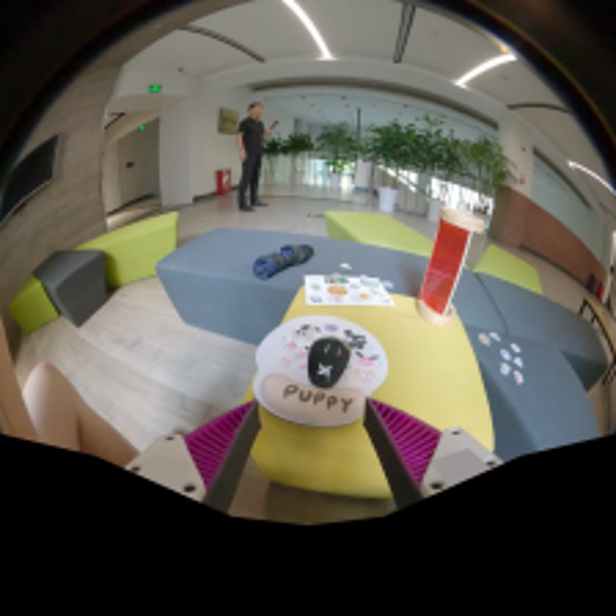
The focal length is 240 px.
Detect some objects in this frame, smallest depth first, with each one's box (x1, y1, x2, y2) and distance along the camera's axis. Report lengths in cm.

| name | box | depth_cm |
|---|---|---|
| white puppy mouse pad | [253, 316, 388, 426] | 34.6 |
| black computer mouse | [308, 336, 352, 388] | 35.8 |
| dark blue folded umbrella | [253, 253, 289, 280] | 72.1 |
| dark gray ottoman | [157, 228, 503, 344] | 82.0 |
| green bench | [324, 212, 432, 258] | 128.1 |
| green potted plant | [360, 121, 412, 212] | 302.2 |
| green potted plant | [316, 124, 358, 187] | 500.8 |
| green potted plant | [286, 135, 314, 184] | 516.8 |
| green potted plant | [264, 138, 286, 184] | 528.7 |

